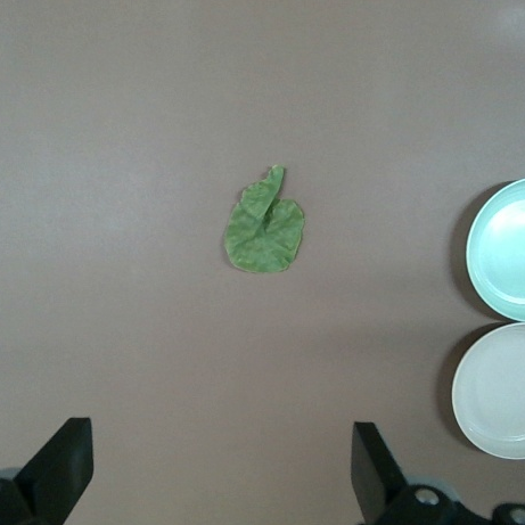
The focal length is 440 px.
Operator: Report x, y, z in mm for the crinkled green lettuce leaf, relative to the camera, with axes x right, y down, z forward.
Robot: 18, -58, 607
